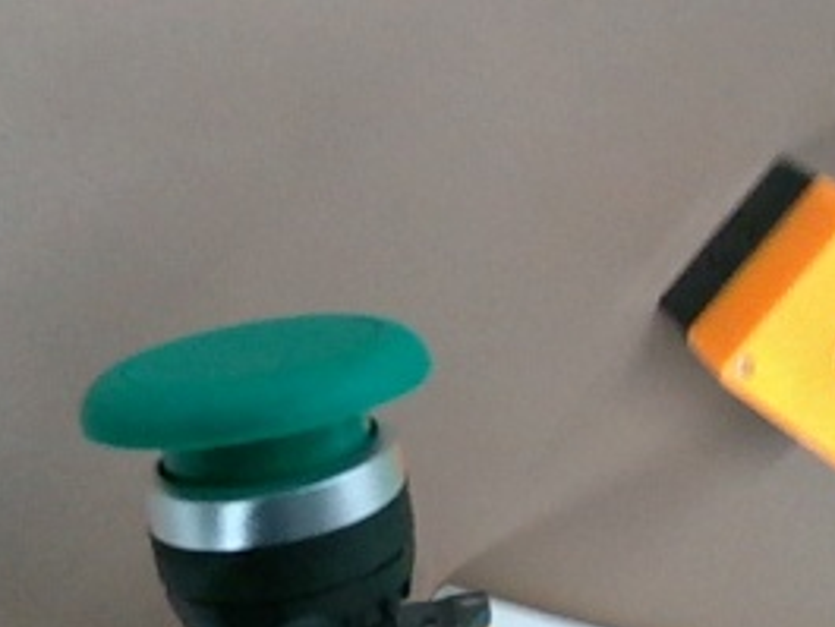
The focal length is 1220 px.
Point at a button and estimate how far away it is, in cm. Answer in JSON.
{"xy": [263, 389], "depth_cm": 12.3}
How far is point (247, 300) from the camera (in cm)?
42.7
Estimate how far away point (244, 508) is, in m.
0.122
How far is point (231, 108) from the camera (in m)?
0.399
